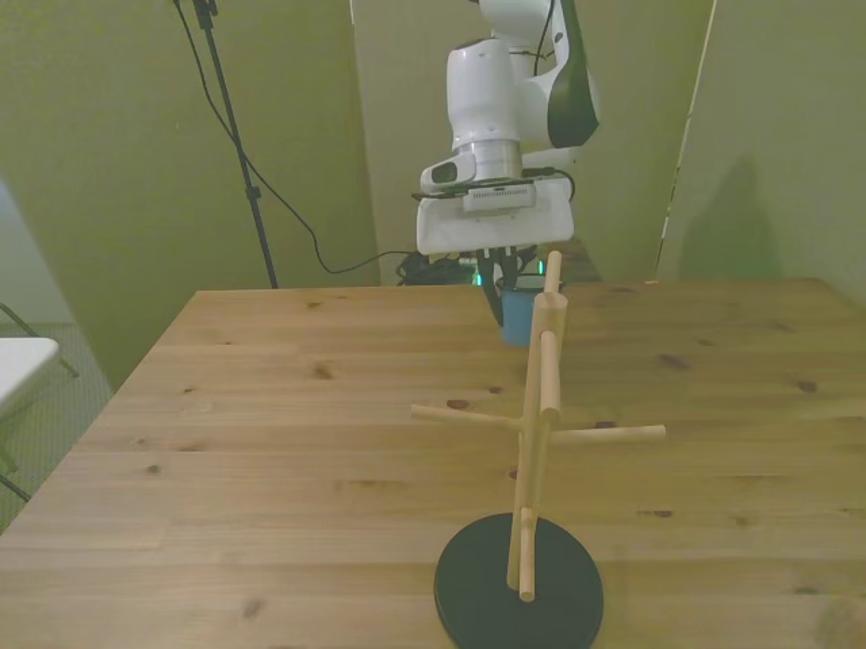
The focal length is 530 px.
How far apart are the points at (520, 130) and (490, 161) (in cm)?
10.1
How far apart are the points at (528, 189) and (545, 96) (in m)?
0.125
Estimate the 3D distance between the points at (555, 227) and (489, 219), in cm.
8.4
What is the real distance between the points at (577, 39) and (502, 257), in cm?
31.0
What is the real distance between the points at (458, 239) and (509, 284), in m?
0.087
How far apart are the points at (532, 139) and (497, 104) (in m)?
0.095
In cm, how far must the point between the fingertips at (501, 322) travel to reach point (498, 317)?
1.5
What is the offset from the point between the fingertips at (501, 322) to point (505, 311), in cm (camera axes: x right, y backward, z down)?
0.4, 1.2, -1.4
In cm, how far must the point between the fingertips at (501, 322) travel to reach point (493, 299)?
3.5
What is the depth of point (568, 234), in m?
0.667
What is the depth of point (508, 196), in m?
0.653
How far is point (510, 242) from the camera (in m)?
0.666
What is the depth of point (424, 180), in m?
0.643
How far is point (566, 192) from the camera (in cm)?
66.3
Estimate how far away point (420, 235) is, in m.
0.659
